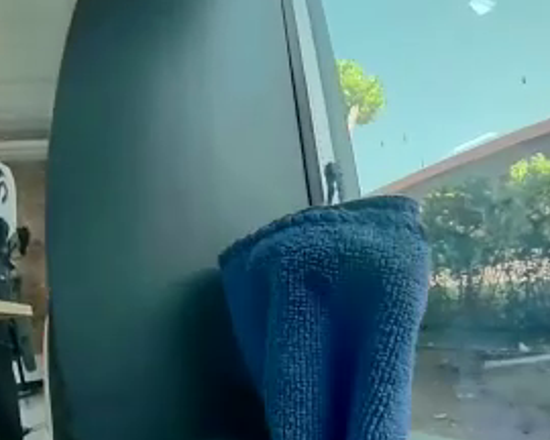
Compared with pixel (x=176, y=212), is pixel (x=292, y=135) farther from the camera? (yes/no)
yes
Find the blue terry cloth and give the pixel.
(x=333, y=359)
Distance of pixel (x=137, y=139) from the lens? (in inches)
5.2 inches from the camera.
